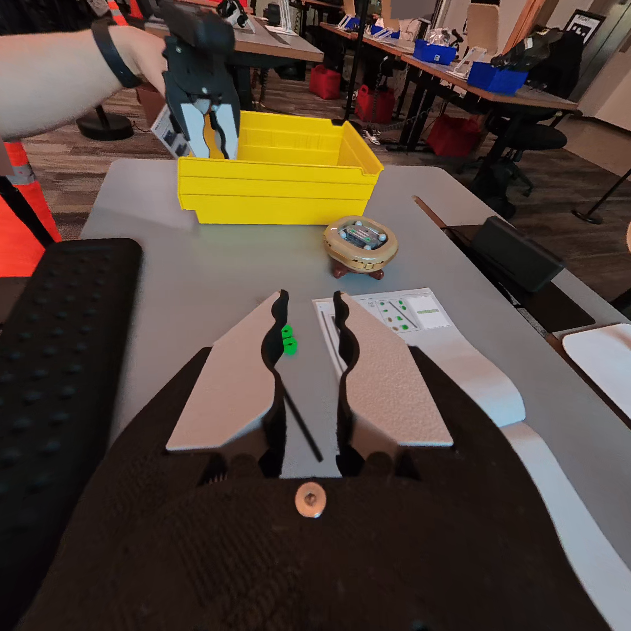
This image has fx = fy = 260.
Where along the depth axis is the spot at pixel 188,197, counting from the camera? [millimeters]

373

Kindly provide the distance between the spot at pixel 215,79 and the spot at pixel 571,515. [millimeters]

605

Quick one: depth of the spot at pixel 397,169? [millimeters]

659

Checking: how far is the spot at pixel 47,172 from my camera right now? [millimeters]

1724

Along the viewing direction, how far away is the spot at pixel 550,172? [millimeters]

3060

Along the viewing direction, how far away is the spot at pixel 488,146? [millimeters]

3299

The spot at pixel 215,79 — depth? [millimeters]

349

